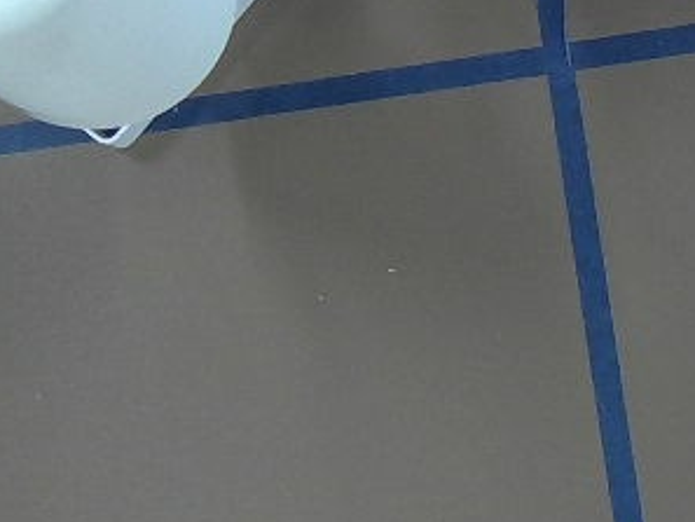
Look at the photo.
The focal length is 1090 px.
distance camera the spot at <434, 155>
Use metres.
0.367 m.
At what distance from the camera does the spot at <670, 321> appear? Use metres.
0.356 m.
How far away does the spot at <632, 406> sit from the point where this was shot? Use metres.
0.358 m.
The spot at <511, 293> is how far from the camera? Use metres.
0.363 m.
